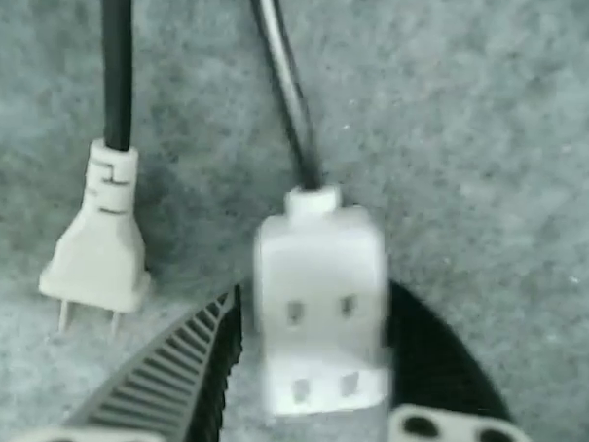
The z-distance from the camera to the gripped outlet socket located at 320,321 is 0.116 m.
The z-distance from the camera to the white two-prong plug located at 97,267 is 0.113 m.
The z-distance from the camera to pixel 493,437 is 0.073 m.
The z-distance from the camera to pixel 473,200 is 0.123 m.
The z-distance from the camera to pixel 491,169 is 0.119 m.
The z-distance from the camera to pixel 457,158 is 0.117 m.
